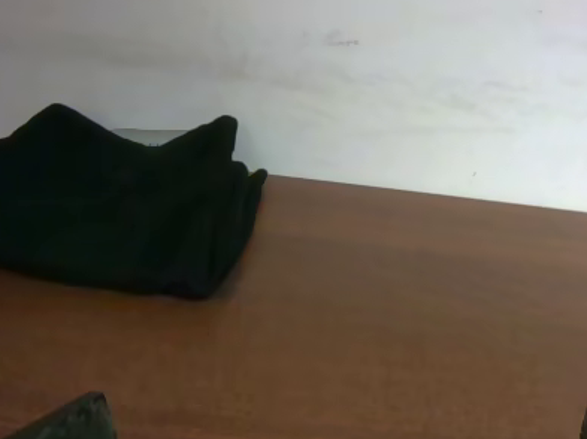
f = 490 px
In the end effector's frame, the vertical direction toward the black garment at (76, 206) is down.
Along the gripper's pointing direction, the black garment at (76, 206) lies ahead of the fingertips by 34.7 centimeters.
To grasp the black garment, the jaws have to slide left.
